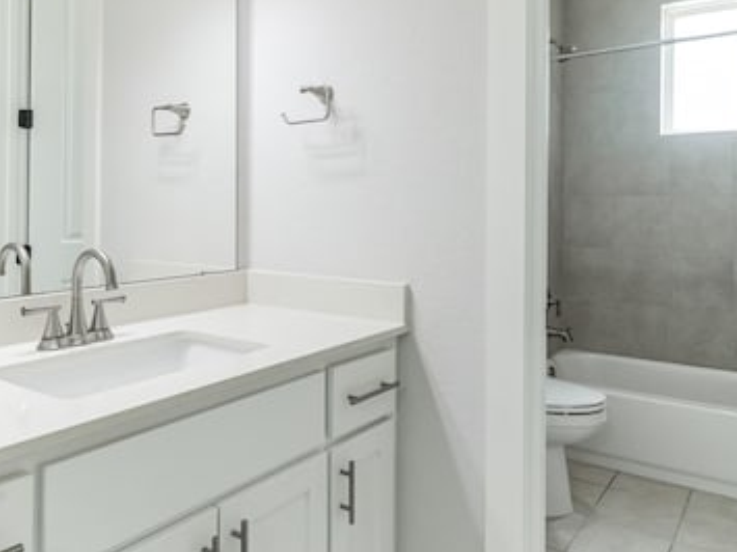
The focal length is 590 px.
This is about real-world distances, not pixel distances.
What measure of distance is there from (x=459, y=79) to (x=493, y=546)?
1.11 meters

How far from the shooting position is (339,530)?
136 cm

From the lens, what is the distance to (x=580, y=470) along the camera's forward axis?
277cm

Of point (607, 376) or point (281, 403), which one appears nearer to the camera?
point (281, 403)

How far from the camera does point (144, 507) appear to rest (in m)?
0.98

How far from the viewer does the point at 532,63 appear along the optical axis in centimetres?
131

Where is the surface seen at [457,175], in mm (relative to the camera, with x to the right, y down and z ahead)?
(221, -251, 1427)

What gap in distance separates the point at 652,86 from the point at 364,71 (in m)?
2.21

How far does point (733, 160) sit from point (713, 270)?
568 millimetres

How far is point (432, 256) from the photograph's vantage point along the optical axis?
1.49 meters

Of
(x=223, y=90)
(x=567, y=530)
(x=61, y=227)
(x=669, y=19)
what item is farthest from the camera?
(x=669, y=19)

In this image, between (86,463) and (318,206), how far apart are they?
95 cm

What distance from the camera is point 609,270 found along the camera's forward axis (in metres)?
3.29

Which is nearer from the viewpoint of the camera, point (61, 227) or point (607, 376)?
point (61, 227)

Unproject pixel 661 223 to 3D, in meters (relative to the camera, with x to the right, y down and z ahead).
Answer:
(1.57, -0.29, 3.11)

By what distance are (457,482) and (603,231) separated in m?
2.24

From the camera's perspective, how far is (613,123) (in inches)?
126

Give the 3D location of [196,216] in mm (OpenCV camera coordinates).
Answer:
(-509, -183, 1769)

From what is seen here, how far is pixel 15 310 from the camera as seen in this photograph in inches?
53.8

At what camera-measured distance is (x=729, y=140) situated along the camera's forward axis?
288cm

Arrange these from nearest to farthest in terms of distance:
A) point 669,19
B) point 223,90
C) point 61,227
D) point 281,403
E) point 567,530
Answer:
point 281,403, point 61,227, point 223,90, point 567,530, point 669,19

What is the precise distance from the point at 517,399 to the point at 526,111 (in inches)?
26.1
